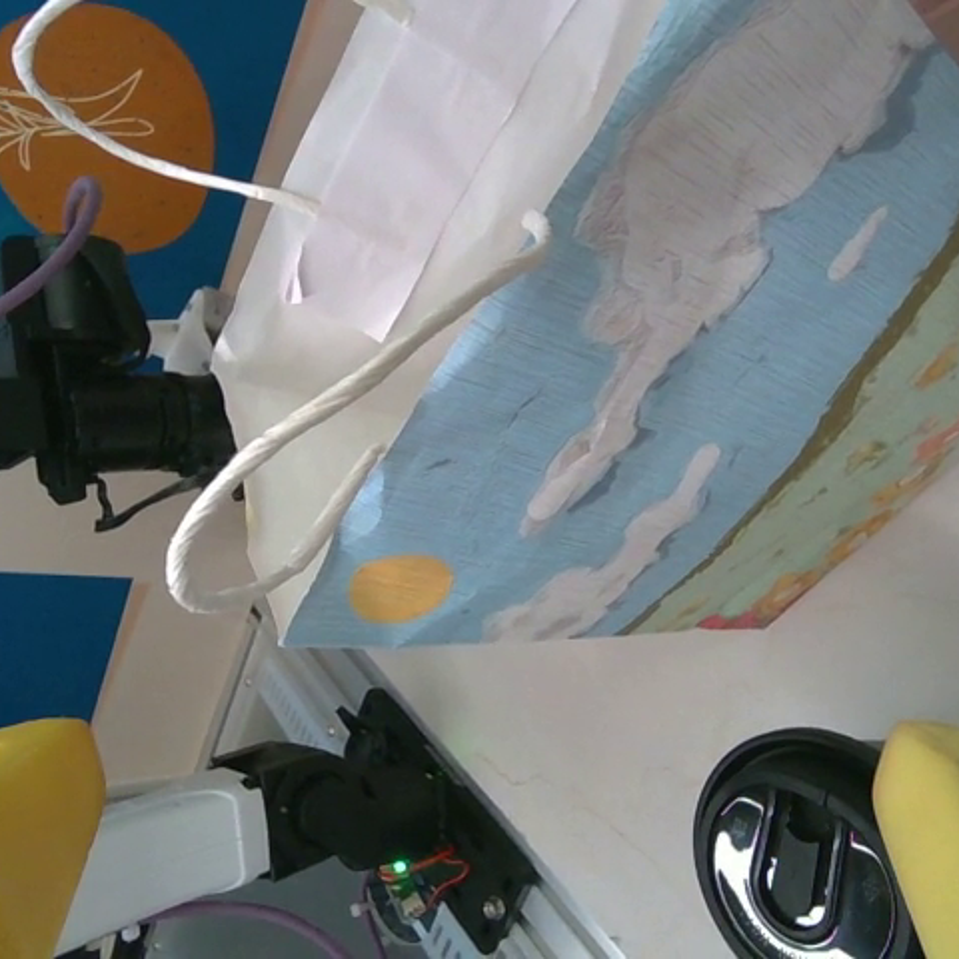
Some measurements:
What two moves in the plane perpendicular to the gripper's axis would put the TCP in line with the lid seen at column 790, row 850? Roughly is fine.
In gripper coordinates, pointing the fingers straight at the lid seen at column 790, row 850 calls for a shift of 10 centimetres to the right and 15 centimetres down.
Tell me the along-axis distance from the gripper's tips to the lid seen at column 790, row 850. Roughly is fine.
About 10 centimetres.
